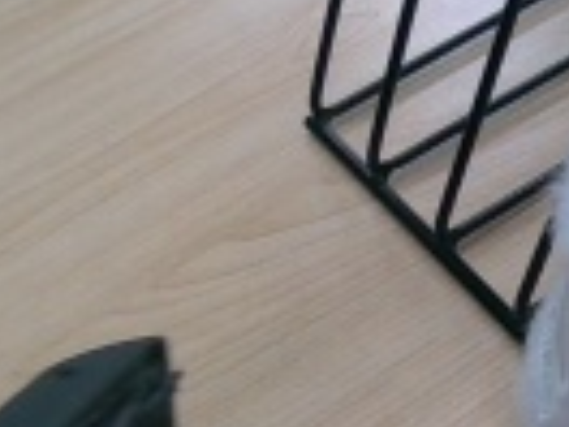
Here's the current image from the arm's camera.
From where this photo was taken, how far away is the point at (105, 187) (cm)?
28.5
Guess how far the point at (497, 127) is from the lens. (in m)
0.262
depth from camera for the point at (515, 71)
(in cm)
27.6
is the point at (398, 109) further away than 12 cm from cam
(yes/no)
yes
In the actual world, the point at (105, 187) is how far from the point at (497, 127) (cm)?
11.3
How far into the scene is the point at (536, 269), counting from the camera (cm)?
21.9
